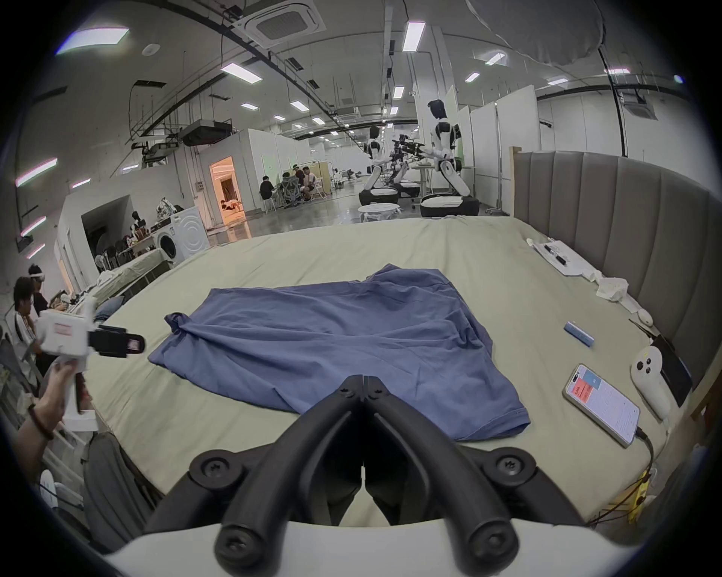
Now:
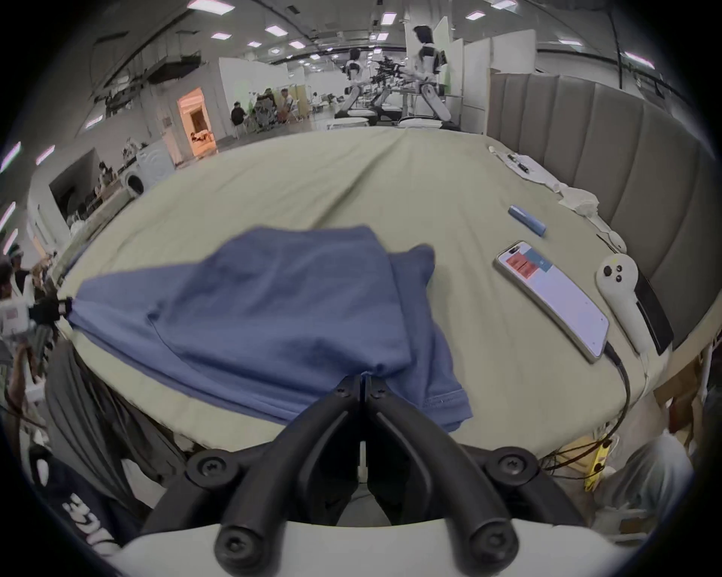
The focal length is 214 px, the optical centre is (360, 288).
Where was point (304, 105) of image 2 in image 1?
[327, 182]
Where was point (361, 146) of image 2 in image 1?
[416, 253]
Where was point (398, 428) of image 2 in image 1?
on the gripper
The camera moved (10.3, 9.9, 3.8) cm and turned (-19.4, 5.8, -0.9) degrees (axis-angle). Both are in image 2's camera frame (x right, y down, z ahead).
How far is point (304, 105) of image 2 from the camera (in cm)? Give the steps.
Same point in image 1: (327, 182)
Lens distortion: too large to triangulate
Depth by eye: about 477.8 cm
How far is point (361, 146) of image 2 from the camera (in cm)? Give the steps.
Same point in image 1: (416, 253)
Lens distortion: too large to triangulate
Depth by eye: about 50.9 cm
